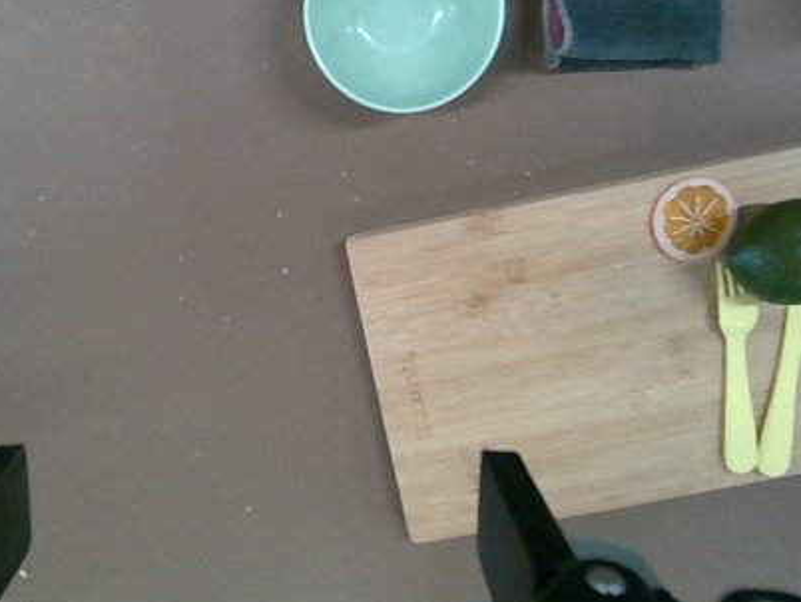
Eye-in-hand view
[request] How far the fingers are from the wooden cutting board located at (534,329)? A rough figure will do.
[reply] about 408mm
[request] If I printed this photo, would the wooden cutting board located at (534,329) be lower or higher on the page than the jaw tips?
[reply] higher
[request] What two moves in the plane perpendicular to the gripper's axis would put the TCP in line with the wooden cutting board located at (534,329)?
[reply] right: 169mm, down: 81mm
